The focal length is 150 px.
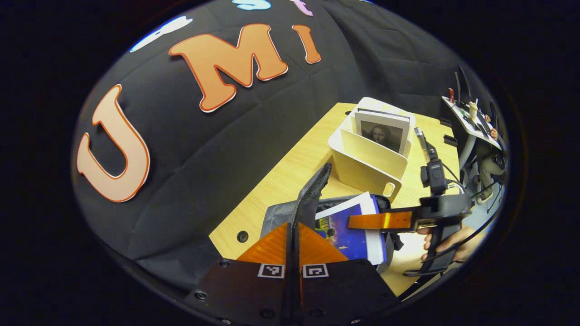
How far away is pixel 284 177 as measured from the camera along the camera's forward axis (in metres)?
0.601

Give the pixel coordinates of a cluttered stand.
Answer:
[471,117]

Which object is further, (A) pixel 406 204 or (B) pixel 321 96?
(B) pixel 321 96

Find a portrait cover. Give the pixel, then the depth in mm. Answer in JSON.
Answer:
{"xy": [383, 133], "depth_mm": 350}

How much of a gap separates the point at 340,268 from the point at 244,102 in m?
0.485

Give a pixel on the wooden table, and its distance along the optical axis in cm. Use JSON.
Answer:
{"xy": [290, 176], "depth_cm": 59.5}

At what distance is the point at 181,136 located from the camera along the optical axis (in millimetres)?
302

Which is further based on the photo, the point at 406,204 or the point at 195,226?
the point at 195,226

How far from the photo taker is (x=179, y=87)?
0.749 feet

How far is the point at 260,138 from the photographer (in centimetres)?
52.5

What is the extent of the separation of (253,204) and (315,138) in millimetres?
454

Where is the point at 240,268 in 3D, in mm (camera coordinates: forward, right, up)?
(57, -27, -64)

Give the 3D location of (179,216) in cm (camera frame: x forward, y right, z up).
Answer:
(37.6, -38.9, -20.4)

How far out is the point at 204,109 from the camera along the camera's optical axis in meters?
0.315

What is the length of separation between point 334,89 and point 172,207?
1052mm

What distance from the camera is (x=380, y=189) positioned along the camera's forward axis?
0.367m

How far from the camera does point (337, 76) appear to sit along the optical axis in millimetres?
679

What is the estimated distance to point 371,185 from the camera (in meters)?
0.386

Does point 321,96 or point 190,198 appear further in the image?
point 321,96

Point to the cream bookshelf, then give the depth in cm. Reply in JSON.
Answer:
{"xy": [371, 158], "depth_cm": 41.6}

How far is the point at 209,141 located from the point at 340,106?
2.633ft
